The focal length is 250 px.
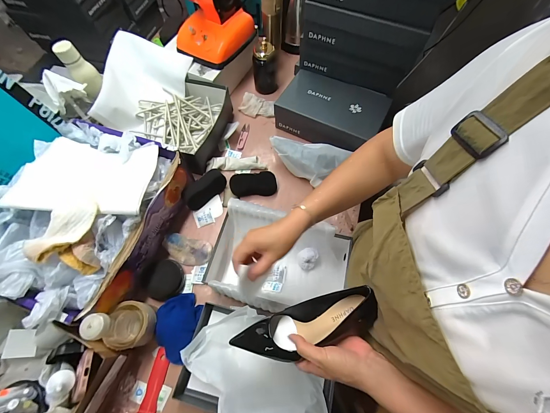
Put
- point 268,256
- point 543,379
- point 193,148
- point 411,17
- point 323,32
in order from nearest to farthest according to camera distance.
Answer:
point 543,379, point 268,256, point 411,17, point 323,32, point 193,148

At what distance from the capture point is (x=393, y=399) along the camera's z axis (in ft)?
1.022

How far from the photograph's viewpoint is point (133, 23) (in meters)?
0.882

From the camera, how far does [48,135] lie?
1.876 feet

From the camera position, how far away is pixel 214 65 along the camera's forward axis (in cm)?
74.2

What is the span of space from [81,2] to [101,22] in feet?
0.221

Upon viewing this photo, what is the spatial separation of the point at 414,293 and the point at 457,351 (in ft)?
0.180

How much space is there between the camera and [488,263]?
0.662 feet

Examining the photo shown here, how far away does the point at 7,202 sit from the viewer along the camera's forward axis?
460mm

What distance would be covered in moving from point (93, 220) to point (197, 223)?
0.240 m

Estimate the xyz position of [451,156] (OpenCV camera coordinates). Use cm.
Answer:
(16.3, -4.6, 23.3)

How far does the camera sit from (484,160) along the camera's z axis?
0.214 meters

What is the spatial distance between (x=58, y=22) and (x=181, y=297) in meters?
0.896

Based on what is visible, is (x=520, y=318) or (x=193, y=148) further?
(x=193, y=148)

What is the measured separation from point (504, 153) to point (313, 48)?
0.641 m

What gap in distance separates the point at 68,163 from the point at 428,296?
2.299 feet

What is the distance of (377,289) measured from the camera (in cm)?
31.4

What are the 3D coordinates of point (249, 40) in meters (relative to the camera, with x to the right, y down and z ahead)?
(-0.081, -0.518, 0.792)

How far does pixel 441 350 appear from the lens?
22.7cm

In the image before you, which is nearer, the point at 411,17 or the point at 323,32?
the point at 411,17

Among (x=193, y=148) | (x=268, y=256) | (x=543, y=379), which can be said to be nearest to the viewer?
(x=543, y=379)

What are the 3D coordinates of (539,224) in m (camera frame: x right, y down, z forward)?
(0.181, 0.012, 0.174)

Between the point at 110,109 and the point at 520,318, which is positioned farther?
the point at 110,109
